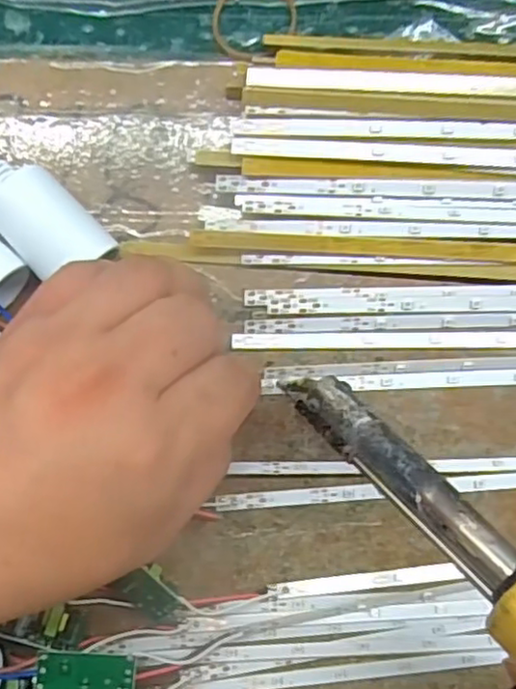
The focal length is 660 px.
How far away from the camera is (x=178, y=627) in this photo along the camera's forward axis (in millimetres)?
252

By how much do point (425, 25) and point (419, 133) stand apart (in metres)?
0.048

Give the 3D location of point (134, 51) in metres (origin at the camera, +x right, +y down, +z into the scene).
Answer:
(-0.048, -0.112, 0.264)

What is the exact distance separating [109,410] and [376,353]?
0.126m

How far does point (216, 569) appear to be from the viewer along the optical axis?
25.6 cm

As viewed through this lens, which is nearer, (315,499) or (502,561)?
(502,561)

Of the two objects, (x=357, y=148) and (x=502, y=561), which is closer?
(x=502, y=561)

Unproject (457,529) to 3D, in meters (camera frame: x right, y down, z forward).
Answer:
(0.057, 0.053, 0.191)

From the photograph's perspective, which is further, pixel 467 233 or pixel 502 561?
pixel 467 233

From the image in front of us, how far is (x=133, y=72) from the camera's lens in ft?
0.855

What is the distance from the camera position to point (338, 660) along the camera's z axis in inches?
10.00

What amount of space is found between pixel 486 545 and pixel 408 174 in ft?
0.444

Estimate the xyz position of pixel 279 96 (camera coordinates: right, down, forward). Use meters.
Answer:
(0.007, -0.089, 0.248)

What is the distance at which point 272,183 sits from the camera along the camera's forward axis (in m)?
0.252

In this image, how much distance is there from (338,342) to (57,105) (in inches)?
5.57

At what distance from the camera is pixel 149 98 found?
0.261 metres

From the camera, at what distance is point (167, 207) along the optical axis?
26.0 centimetres

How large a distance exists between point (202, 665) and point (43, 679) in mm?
60

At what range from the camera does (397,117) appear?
0.250 metres

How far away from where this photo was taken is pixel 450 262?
259 mm
